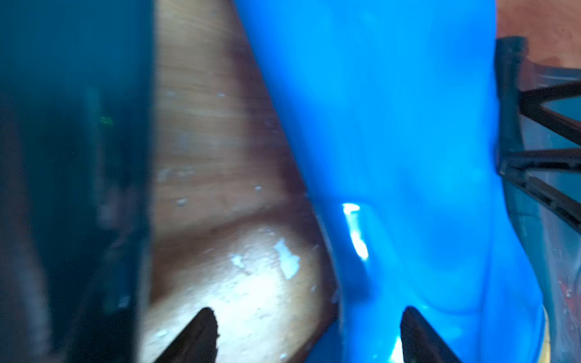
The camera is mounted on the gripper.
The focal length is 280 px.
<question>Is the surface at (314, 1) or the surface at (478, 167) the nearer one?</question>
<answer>The surface at (314, 1)</answer>
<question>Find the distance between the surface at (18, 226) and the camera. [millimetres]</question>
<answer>85 mm</answer>
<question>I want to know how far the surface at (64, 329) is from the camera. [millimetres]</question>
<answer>94 mm</answer>
